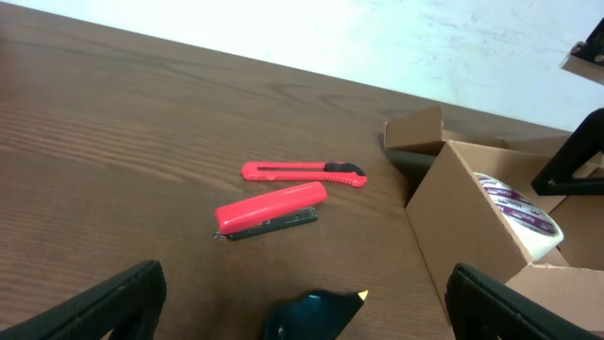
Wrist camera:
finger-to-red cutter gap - 0.267 metres
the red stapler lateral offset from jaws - 0.029 metres left
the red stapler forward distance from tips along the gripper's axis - 0.159 metres
